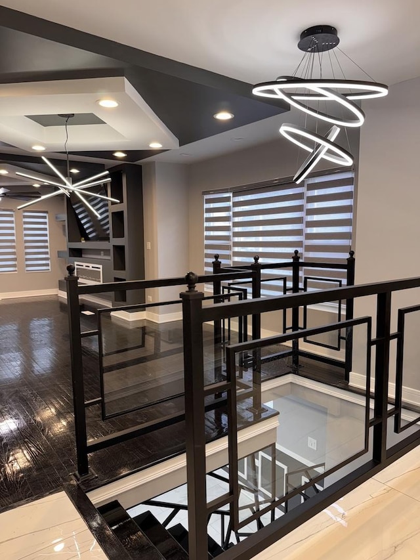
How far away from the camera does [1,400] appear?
3170mm

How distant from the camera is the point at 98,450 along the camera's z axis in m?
2.16

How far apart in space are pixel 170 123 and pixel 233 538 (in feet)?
14.4

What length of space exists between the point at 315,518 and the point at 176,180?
5633mm

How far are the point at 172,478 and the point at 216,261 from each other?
1964 millimetres

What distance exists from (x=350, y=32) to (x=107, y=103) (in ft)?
6.23

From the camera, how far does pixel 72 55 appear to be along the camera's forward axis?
96.4 inches

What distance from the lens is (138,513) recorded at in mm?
3496

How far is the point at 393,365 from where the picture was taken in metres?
3.45

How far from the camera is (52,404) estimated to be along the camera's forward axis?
10.0 ft

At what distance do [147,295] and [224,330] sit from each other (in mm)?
3554

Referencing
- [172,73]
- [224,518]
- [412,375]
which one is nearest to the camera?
[172,73]

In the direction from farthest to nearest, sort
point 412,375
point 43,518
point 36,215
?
point 36,215, point 412,375, point 43,518

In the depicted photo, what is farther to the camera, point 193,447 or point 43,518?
point 43,518

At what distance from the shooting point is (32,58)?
2465mm

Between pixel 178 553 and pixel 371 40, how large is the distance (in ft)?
11.2

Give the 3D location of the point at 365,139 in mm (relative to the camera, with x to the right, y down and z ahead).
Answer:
(1475, -1329, 3547)

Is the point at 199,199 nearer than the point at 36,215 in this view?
Yes

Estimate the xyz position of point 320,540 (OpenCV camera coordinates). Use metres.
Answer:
(0.46, 1.09, 1.57)

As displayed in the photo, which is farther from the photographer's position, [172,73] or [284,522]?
[172,73]

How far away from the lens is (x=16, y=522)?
67.9 inches

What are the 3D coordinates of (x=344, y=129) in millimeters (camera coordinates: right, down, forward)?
(1474, -1650, 4098)

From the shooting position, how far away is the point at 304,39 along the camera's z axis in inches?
98.2
